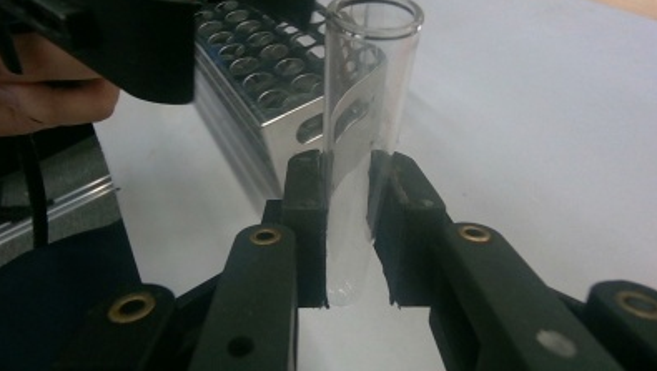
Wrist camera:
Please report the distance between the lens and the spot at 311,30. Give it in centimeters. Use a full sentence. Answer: The estimated depth of the spot at 311,30 from the camera is 25.9 cm.
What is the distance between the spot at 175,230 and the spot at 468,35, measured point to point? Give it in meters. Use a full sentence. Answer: The spot at 175,230 and the spot at 468,35 are 0.329 m apart.
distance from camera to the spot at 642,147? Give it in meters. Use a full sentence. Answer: From where the picture was taken, the spot at 642,147 is about 0.255 m away.
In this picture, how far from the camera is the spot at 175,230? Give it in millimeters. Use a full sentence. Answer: Relative to the camera, the spot at 175,230 sits at a depth of 256 mm.
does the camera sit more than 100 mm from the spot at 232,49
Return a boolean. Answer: True
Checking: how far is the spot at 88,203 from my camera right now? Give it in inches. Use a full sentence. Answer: From the lens, the spot at 88,203 is about 43.9 in away.
